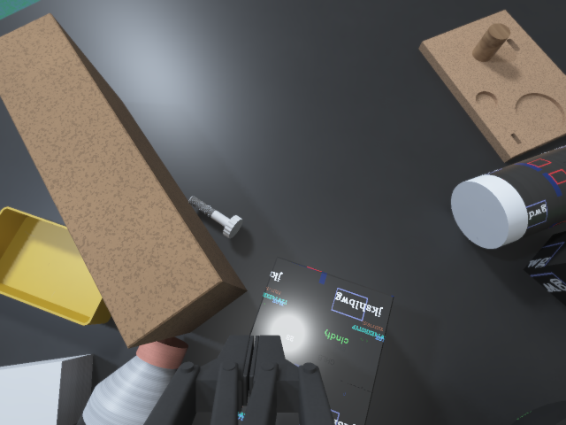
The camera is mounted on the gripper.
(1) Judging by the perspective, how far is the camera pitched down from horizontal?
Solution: 72 deg.
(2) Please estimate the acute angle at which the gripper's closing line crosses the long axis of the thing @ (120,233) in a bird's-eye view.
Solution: 54 deg.
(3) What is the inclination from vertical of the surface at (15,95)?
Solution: 90 deg.
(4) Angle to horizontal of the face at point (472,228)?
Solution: 90 deg.
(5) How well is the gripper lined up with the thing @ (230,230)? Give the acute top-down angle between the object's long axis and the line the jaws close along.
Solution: 33 deg.
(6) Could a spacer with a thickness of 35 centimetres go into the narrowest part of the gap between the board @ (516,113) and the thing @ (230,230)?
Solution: Nope.
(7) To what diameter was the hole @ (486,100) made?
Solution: 2 centimetres.
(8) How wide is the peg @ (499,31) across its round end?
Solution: 2 centimetres.
